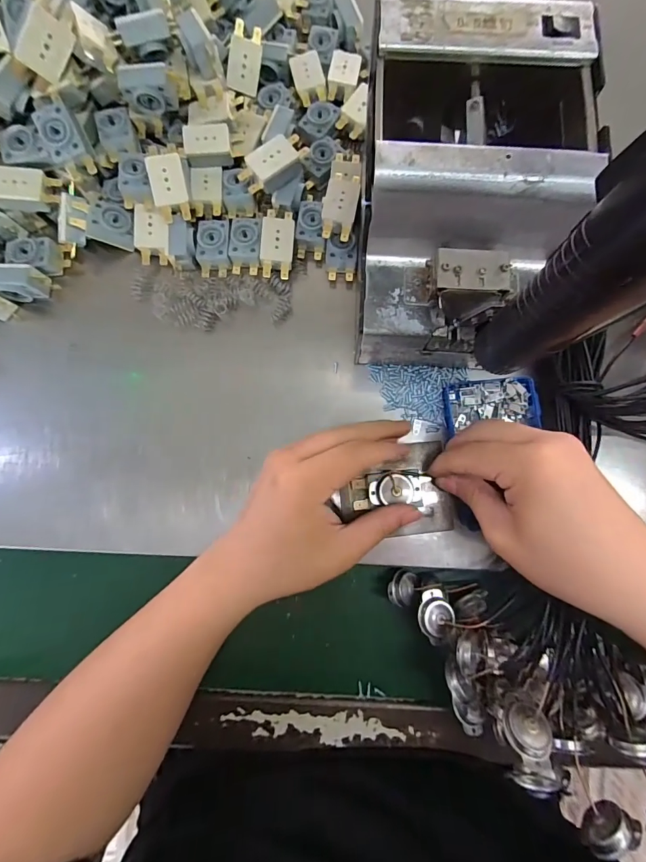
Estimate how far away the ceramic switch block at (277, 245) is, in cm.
32.5
